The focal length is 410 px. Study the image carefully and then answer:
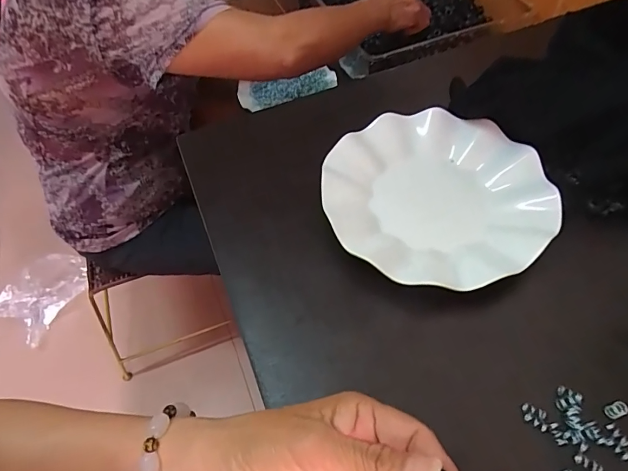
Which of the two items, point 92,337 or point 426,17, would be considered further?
point 92,337

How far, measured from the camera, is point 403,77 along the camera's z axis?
0.446m

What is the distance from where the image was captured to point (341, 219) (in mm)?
344

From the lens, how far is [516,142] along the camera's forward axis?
1.207 ft

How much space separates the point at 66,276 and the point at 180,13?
941 millimetres

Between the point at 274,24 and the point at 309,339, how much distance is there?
1.245ft

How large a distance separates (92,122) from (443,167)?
0.508 meters

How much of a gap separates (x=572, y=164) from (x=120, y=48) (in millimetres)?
522

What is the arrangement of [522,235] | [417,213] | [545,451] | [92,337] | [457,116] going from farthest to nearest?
[92,337], [457,116], [417,213], [522,235], [545,451]

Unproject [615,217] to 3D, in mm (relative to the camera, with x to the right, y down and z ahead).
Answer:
(247, -15, 338)

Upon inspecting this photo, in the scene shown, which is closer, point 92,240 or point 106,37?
point 106,37

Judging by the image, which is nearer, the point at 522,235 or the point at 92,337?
the point at 522,235

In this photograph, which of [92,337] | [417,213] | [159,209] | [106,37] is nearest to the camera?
[417,213]

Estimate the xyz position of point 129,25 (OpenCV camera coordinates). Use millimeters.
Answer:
(-225, -255, 503)

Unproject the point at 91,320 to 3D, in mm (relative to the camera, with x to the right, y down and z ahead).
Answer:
(-599, 228, 1116)

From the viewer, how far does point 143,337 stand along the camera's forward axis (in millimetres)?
1141

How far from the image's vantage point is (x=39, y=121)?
0.592 metres

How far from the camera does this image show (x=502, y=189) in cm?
35.5

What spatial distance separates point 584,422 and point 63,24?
660 mm

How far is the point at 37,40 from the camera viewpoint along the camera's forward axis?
20.54 inches

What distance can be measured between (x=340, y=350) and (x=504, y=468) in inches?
4.91

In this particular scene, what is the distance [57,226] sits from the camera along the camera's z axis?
2.353 ft

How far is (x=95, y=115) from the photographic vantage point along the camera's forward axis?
23.53 inches
